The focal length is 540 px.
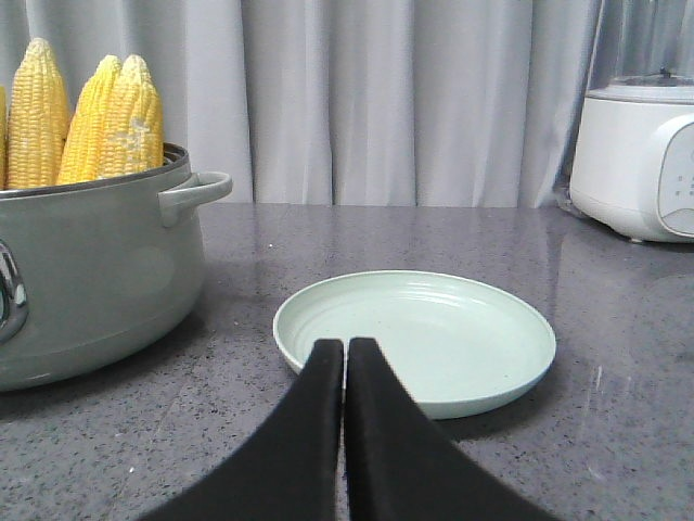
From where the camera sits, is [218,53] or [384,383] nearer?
[384,383]

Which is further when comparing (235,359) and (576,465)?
(235,359)

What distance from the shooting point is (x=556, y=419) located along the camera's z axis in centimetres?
33.1

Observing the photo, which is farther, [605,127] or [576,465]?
[605,127]

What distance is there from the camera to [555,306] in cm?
48.7

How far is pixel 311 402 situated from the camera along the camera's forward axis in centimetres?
8.8

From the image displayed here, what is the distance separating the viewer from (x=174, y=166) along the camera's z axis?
1.254ft

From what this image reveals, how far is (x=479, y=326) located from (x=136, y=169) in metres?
0.29

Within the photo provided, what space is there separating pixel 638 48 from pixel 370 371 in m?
0.75

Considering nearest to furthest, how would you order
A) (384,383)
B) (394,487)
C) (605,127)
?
(394,487), (384,383), (605,127)

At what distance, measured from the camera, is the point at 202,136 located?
809mm

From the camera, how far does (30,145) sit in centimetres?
44.6

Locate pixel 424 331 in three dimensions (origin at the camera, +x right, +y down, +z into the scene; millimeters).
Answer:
(60, 67, 421)

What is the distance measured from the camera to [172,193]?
364 millimetres

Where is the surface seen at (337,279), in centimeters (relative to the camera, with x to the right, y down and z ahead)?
(-0.8, 3.0, 47.0)

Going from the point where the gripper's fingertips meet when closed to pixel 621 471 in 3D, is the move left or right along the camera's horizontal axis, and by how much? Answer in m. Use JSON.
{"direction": "right", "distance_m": 0.146}

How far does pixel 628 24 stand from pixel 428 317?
51.7 centimetres

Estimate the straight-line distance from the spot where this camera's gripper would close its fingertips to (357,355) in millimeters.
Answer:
17

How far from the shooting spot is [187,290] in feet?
1.33

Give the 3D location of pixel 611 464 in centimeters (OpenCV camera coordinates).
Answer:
(14.3, 11.8, 29.5)

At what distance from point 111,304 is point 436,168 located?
22.95 inches

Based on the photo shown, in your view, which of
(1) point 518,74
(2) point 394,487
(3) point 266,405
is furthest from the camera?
(1) point 518,74

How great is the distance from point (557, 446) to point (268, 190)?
2.051ft

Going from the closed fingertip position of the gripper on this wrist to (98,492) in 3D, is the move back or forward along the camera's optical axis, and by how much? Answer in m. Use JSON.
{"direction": "forward", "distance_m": 0.153}

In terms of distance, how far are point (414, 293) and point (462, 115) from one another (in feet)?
1.37

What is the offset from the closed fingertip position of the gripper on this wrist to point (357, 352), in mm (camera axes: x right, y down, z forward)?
(2, -9, -13)

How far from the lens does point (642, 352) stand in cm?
40.9
